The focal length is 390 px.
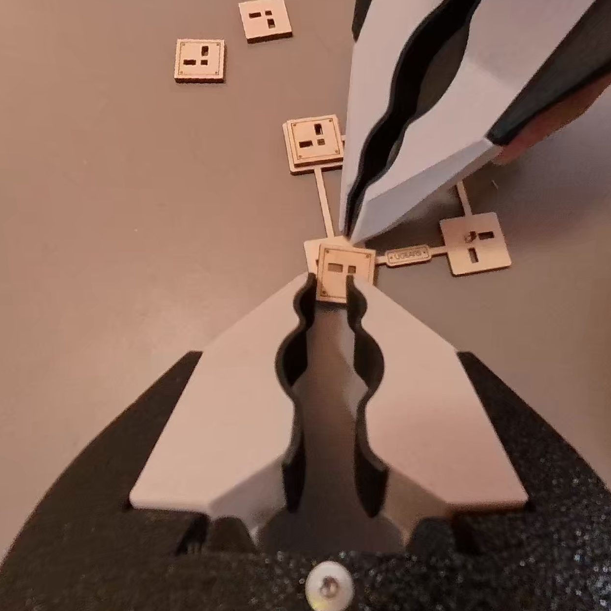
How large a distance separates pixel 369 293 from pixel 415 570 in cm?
8.0

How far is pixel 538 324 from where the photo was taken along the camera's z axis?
15.5cm

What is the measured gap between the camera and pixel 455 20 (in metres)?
0.118

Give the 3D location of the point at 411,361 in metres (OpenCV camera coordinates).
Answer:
(0.026, 0.014, 0.092)

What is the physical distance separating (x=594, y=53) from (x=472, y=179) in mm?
86

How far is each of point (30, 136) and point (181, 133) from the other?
66 millimetres

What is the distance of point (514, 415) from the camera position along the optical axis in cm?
7.6

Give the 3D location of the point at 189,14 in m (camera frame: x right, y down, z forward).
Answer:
(-0.056, -0.144, 0.205)

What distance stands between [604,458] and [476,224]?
10.5 cm

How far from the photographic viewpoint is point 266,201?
176 mm

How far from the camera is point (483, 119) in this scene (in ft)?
0.356

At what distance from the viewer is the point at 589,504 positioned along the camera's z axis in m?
0.060

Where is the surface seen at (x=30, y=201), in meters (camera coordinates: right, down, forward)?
(-0.116, -0.044, 0.179)

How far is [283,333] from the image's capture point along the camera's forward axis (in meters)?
0.103

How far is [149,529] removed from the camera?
61 millimetres

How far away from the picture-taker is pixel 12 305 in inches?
6.54
